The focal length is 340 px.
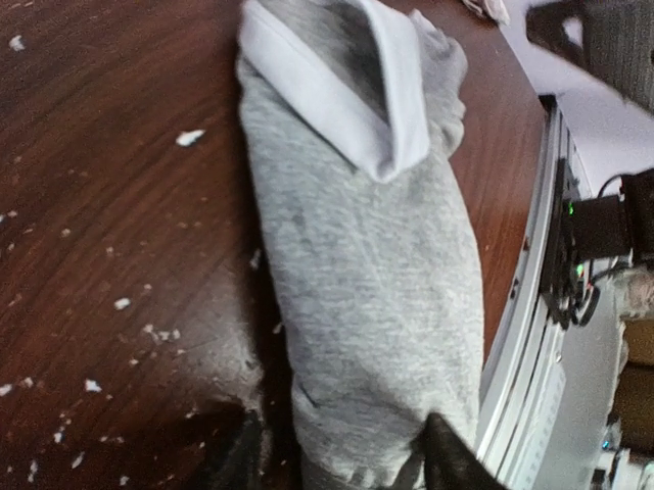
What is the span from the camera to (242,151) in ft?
0.34

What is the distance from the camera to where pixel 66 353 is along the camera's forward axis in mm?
67

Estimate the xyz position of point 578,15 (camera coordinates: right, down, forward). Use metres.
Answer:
(0.090, -0.089, 0.084)

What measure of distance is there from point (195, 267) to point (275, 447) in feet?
0.21

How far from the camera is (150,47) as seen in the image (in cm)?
8.7

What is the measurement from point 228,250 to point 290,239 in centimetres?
2.0

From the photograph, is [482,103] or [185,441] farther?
[482,103]

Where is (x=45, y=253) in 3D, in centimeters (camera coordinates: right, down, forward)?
(-7.5, 0.0, 6.6)

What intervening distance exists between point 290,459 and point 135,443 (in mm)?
52

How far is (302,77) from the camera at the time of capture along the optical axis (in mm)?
92

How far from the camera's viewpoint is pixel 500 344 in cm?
21.5

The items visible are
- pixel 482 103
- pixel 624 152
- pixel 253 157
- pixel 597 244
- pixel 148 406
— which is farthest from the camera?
pixel 624 152

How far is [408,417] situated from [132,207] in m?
0.10

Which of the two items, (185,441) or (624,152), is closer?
(185,441)

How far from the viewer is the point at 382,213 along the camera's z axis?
0.10m

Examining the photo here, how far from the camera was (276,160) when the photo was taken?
97mm

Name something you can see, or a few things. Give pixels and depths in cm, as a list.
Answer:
- strip [368,286]: 9.4 cm

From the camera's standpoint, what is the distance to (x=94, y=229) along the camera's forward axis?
0.07 meters
